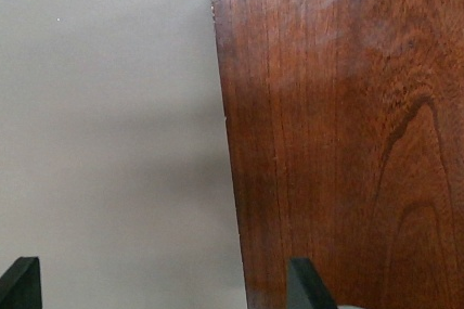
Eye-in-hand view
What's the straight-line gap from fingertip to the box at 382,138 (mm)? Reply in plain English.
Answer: The box at 382,138 sits 238 mm from the gripper's fingertips.
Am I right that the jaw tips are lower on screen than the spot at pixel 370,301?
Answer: No.
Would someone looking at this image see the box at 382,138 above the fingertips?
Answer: Yes.
